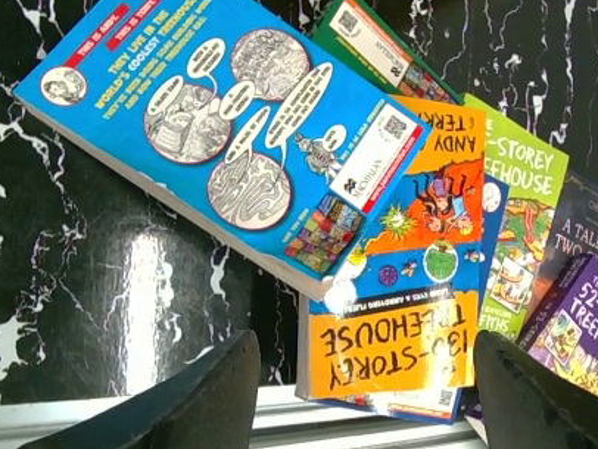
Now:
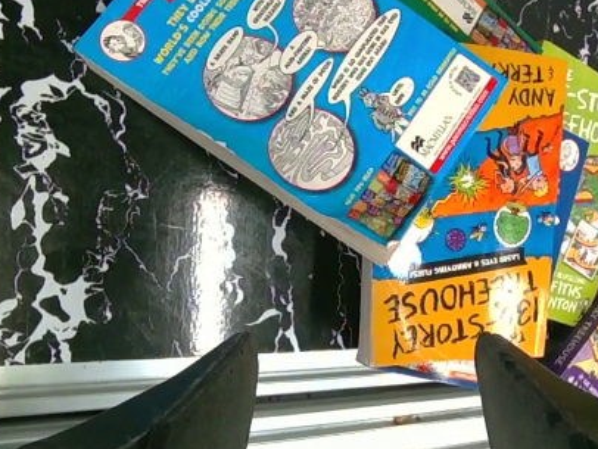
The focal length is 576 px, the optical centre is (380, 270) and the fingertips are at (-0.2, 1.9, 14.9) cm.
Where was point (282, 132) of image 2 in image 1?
[221, 174]
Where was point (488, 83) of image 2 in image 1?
[414, 130]
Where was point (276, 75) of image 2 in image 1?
[215, 121]
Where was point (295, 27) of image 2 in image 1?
[233, 77]
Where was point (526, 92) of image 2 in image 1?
[450, 139]
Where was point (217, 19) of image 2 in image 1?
[158, 68]
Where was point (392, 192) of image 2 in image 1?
[327, 230]
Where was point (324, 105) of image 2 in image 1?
[262, 149]
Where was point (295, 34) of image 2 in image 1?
[233, 83]
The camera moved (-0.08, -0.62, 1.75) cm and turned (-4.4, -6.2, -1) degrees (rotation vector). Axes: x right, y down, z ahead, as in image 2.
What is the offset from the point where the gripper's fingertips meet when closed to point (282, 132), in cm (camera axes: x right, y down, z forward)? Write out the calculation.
Same point in image 1: (221, 174)
Lens distortion: small
Corrected for the turn = (221, 174) rotated by (4.4, 6.2, 1) degrees = (286, 128)
Parallax in x = 286 − 282 = 4 px, too small to triangulate
Depth by eye ≈ 30.5 cm
Right of the camera = (x − centre x) × depth ÷ focal length = (282 − 380) × 30.5 ÷ 576 = -5.2 cm
Down from the camera = (y − centre y) × depth ÷ focal length = (132 − 270) × 30.5 ÷ 576 = -7.3 cm
From the fingertips = (right, down, depth) − fingertips = (-5.2, -7.3, 30.5) − (-0.2, 1.9, 14.9) = (-5.0, -9.2, 15.6) cm
Would closing now pinch that exact spot? no
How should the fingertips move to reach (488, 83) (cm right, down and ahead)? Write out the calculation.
Same point in image 1: (414, 130)
Lens distortion: small
Corrected for the turn = (414, 130) rotated by (4.4, 6.2, 1) degrees = (482, 81)
Parallax in x = 482 − 488 = -6 px, too small to triangulate
Depth by eye ≈ 32.5 cm
Right of the camera = (x − centre x) × depth ÷ focal length = (488 − 380) × 32.5 ÷ 576 = 6.1 cm
Down from the camera = (y − centre y) × depth ÷ focal length = (83 − 270) × 32.5 ÷ 576 = -10.6 cm
From the fingertips = (right, down, depth) − fingertips = (6.1, -10.6, 32.5) − (-0.2, 1.9, 14.9) = (6.3, -12.5, 17.6) cm
Would closing now pinch that exact spot? no
